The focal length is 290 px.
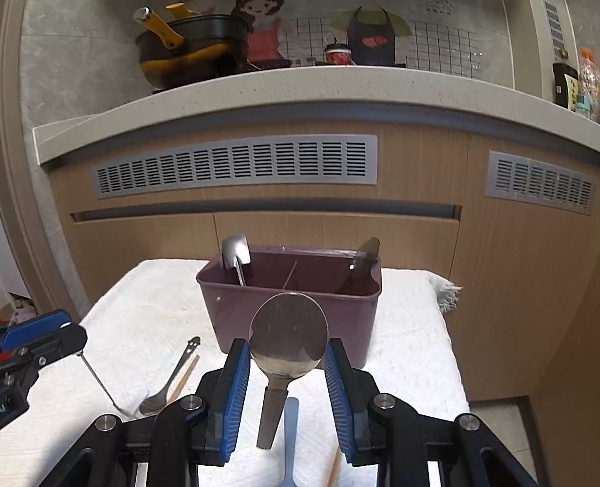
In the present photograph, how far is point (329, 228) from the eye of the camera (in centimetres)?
49.2

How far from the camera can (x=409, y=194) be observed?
1.454 ft

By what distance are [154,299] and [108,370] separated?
0.159 m

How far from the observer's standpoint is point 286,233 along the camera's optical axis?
0.509m

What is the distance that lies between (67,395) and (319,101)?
531 millimetres

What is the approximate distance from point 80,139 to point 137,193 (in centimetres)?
19.3

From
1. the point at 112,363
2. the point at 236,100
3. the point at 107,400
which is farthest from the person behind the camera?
the point at 236,100

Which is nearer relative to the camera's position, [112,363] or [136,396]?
[136,396]

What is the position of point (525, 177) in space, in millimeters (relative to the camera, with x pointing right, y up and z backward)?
(389, 125, -383)

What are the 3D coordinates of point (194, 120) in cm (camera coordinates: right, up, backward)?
(-17.9, 21.7, -44.9)

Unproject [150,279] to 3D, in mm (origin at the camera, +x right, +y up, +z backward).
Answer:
(-278, -62, -488)

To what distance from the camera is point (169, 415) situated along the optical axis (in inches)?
2.57

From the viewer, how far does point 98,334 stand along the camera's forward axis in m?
0.346

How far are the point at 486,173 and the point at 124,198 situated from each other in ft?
2.273

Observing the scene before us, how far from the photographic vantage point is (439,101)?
0.351m

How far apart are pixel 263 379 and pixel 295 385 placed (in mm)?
37

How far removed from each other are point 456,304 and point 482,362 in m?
0.216

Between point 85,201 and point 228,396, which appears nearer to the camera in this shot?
point 228,396

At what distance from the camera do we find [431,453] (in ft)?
0.194

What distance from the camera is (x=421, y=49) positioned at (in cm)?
75.9

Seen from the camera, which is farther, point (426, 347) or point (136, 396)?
point (426, 347)

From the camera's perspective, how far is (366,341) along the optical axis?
10.81 inches

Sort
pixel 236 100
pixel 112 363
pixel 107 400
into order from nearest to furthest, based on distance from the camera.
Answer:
pixel 107 400
pixel 112 363
pixel 236 100
